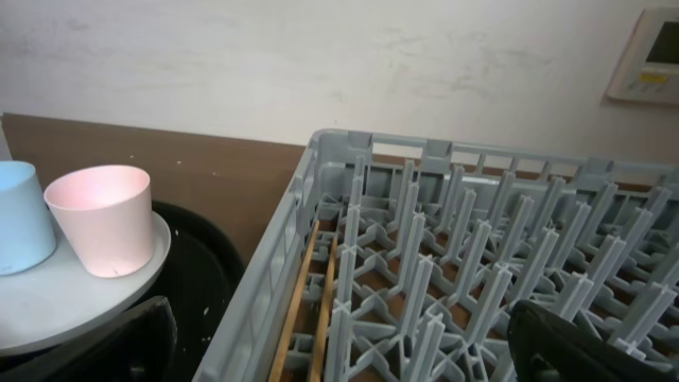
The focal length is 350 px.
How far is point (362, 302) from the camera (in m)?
0.30
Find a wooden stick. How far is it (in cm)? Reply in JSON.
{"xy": [281, 351], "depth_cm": 24.8}
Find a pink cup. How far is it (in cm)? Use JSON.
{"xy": [109, 235], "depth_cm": 28.2}
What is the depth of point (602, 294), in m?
0.33
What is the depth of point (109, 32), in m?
0.58
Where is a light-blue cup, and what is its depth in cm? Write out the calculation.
Pixel: (27, 232)
Opposite edges: (28, 163), (28, 267)
Size in pixels = 267 - 163 = 104 px
True size ≈ 9.7 cm
Depth = focal length * true size / size in pixels = 350 * 9.7 / 104 = 32.6 cm
